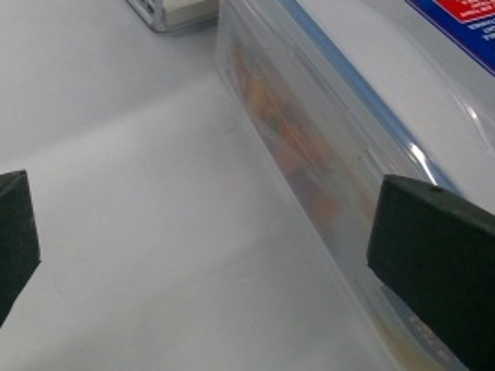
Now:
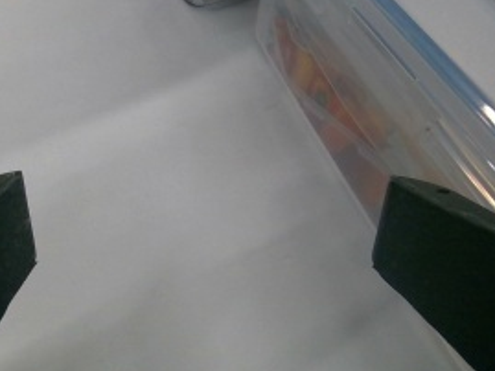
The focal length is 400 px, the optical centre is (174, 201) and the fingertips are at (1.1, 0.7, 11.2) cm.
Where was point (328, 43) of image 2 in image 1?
[275, 73]
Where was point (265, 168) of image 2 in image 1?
[225, 188]
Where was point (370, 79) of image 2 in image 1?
[311, 109]
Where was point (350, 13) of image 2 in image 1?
[292, 48]
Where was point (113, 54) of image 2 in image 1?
[80, 77]
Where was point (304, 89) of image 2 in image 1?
[259, 113]
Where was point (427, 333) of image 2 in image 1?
[373, 344]
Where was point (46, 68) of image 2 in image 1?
[16, 90]
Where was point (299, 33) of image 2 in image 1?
[251, 63]
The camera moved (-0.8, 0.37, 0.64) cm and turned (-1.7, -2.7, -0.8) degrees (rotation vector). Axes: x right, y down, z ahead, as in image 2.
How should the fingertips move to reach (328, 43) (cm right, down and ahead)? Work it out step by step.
Match in image 1: (275, 73)
Lens distortion: small
Corrected for the turn = (275, 73) rotated by (1.7, 2.7, 0.8) degrees = (298, 60)
Parallax in x = 298 - 328 = -30 px
Pixels from centre = 298 - 174 = 124 px
Depth = (focal length * move right - pixels from centre * move ahead) / parallax = (400 * (-0.8) - 124 * 0.64) / (-30) = (-320 - 79.36) / (-30) = -399.36 / (-30) = 13.3 cm
Right of the camera = (x - centre x) * depth / focal length = (328 - 174) * 13.3 / 400 = 5.1 cm
Down from the camera = (y - centre y) * depth / focal length = (43 - 201) * 13.3 / 400 = -5.3 cm
From the fingertips = (right, down, depth) - fingertips = (5.1, -5.3, 13.3) - (1.1, 0.7, 11.2) = (4.0, -6.0, 2.1) cm
Is that point where the fingertips would close? no
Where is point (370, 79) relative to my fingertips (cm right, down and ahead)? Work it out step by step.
Match in image 1: (311, 109)
Lens distortion: small
Corrected for the turn = (311, 109) rotated by (1.7, 2.7, 0.8) degrees = (335, 97)
Parallax in x = 335 - 370 = -35 px
Pixels from centre = 335 - 174 = 161 px
Depth = (focal length * move right - pixels from centre * move ahead) / parallax = (400 * (-0.8) - 161 * 0.64) / (-35) = (-320 - 103.04) / (-35) = -423.04 / (-35) = 12.1 cm
Right of the camera = (x - centre x) * depth / focal length = (370 - 174) * 12.1 / 400 = 5.9 cm
Down from the camera = (y - centre y) * depth / focal length = (79 - 201) * 12.1 / 400 = -3.7 cm
From the fingertips = (right, down, depth) - fingertips = (5.9, -3.7, 12.1) - (1.1, 0.7, 11.2) = (4.8, -4.4, 0.9) cm
Is that point where the fingertips would close? no
